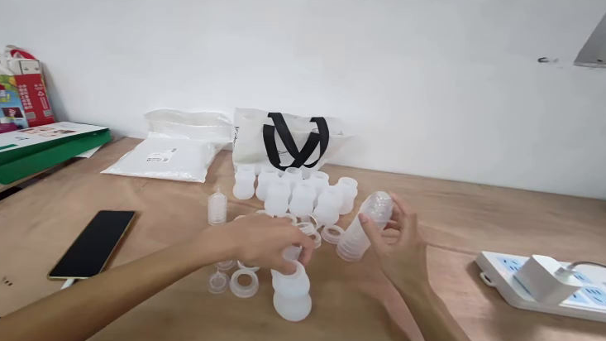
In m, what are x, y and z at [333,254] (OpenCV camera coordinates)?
(0.046, 0.191, 0.558)

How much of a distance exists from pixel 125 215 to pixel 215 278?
250 millimetres

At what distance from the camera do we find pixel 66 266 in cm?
41.7

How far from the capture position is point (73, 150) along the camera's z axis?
0.66 meters

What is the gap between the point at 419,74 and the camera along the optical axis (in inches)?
26.10

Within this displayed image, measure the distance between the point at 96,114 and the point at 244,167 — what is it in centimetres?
63.5

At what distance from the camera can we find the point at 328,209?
0.61m

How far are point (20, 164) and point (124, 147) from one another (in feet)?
0.84

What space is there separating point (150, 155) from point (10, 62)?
582 millimetres

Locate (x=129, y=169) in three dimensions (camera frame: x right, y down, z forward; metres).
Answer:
(-0.451, 0.005, 0.634)

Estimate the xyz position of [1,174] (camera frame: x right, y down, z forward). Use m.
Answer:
(-0.705, 0.027, 0.512)

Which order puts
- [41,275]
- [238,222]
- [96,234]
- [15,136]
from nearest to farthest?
1. [238,222]
2. [41,275]
3. [96,234]
4. [15,136]

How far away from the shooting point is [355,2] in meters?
0.55

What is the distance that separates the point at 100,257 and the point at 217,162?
405 mm

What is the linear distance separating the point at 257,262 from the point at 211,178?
41.3 centimetres

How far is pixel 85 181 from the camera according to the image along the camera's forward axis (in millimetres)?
599

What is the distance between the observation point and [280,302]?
411mm

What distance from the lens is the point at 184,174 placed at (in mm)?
634

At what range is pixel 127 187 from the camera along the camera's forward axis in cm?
60.3

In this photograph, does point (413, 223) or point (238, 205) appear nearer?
point (413, 223)

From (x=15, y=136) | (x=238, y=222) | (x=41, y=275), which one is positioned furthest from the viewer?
(x=15, y=136)

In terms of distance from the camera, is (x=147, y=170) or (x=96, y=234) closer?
(x=96, y=234)
